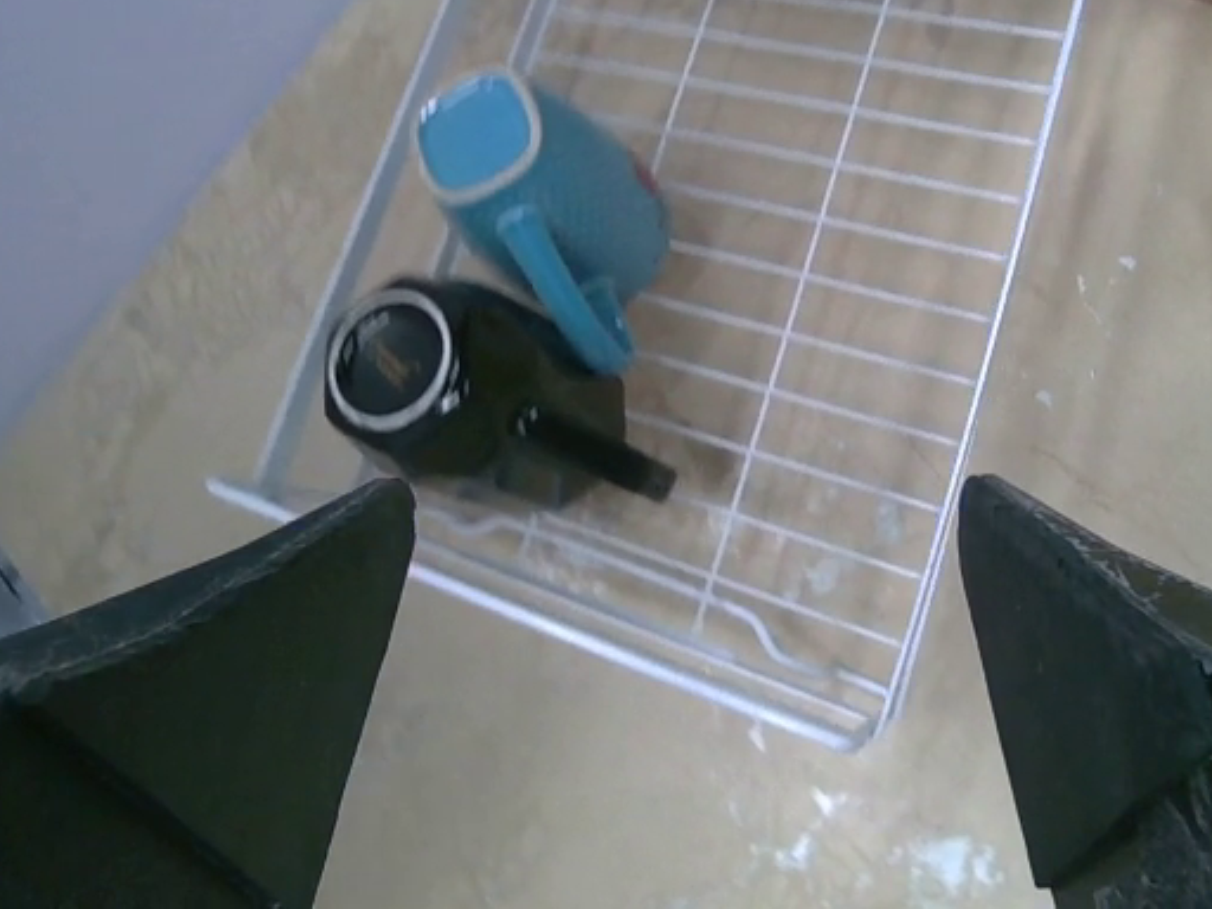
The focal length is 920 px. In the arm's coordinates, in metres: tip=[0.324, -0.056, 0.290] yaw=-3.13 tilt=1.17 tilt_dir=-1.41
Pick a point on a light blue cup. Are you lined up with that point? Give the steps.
Light blue cup: pixel (540, 188)
Spot straight below the gripper: (910, 591)
Error right in the image ≈ -0.104 m
Error up in the image ≈ 0.135 m
Image right, in the arm's axes = (cos(yaw), sin(yaw)) = (cos(-3.13), sin(-3.13)) = (-1.000, -0.012)
Image up, in the arm's axes = (-sin(yaw), cos(yaw)) = (0.012, -1.000)
Move = error right · image right + error up · image up = -0.104 · (-1.000, -0.012) + 0.135 · (0.012, -1.000) = (0.106, -0.134) m
New position = tip + move = (0.324, -0.056) + (0.106, -0.134) = (0.430, -0.190) m
Length of the move = √(0.106² + (-0.134)²) = 0.171 m
Lined up (within 0.02 m)? 0.171 ≥ 0.02, so no
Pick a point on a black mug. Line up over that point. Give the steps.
Black mug: pixel (455, 387)
Spot straight below the gripper: (910, 591)
Error right in the image ≈ -0.122 m
Error up in the image ≈ 0.058 m
Image right, in the arm's axes = (cos(yaw), sin(yaw)) = (cos(-3.13), sin(-3.13)) = (-1.000, -0.012)
Image up, in the arm's axes = (-sin(yaw), cos(yaw)) = (0.012, -1.000)
Move = error right · image right + error up · image up = -0.122 · (-1.000, -0.012) + 0.058 · (0.012, -1.000) = (0.123, -0.057) m
New position = tip + move = (0.324, -0.056) + (0.123, -0.057) = (0.447, -0.113) m
Length of the move = √(0.123² + (-0.057)²) = 0.136 m
Already lined up (within 0.02 m)? 0.136 ≥ 0.02, so no
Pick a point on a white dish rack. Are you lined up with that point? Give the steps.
White dish rack: pixel (820, 15)
Spot straight below the gripper: (910, 591)
Error right in the image ≈ -0.028 m
Error up in the image ≈ 0.291 m
Image right, in the arm's axes = (cos(yaw), sin(yaw)) = (cos(-3.13), sin(-3.13)) = (-1.000, -0.012)
Image up, in the arm's axes = (-sin(yaw), cos(yaw)) = (0.012, -1.000)
Move = error right · image right + error up · image up = -0.028 · (-1.000, -0.012) + 0.291 · (0.012, -1.000) = (0.031, -0.291) m
New position = tip + move = (0.324, -0.056) + (0.031, -0.291) = (0.355, -0.347) m
Length of the move = √(0.031² + (-0.291)²) = 0.293 m
Lined up (within 0.02 m)? 0.293 ≥ 0.02, so no
